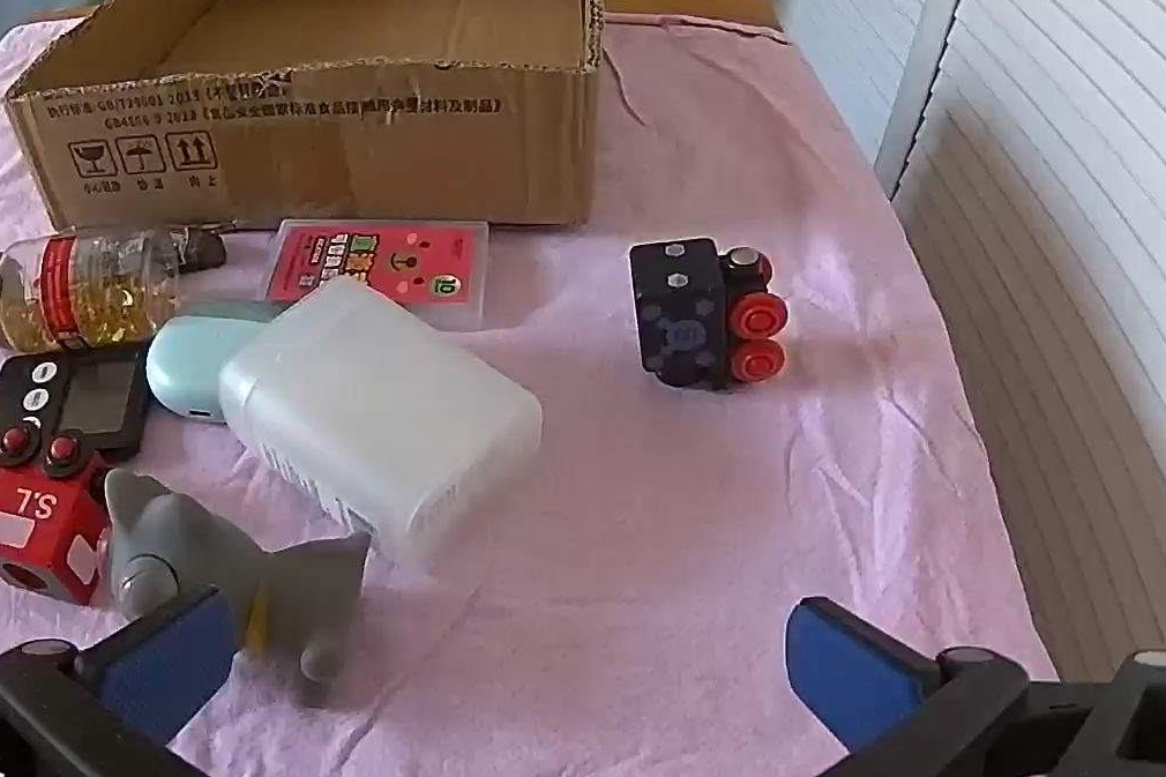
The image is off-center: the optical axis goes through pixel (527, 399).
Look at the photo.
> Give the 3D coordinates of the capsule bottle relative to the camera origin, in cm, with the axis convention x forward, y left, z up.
(28.5, 16.5, 3.9)
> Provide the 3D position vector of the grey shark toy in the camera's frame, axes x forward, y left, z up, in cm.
(20.7, 7.2, -4.2)
